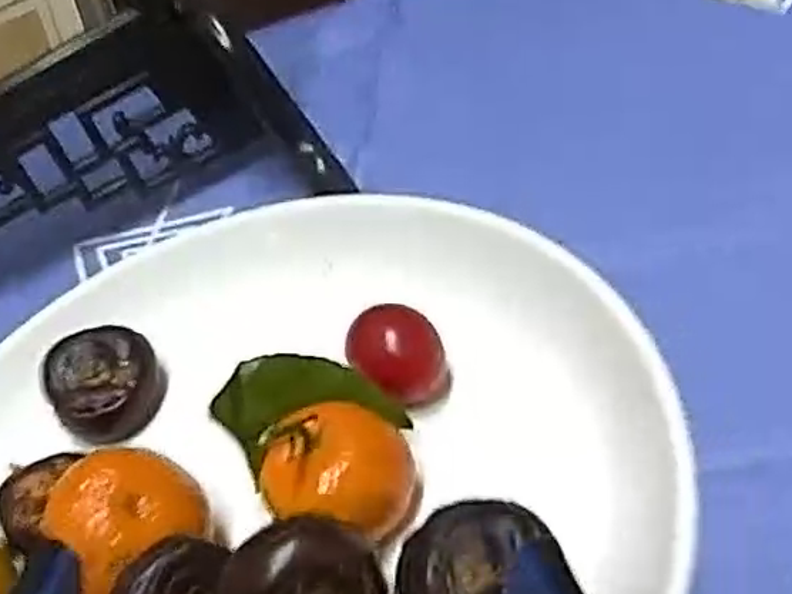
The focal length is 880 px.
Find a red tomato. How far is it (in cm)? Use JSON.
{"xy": [389, 339], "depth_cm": 24.7}
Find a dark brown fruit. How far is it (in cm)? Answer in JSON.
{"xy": [302, 590], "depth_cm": 18.6}
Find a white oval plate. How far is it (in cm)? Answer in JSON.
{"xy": [563, 416], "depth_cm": 22.5}
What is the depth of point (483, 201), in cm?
32.8
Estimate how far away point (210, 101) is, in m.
0.393
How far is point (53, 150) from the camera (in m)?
0.382
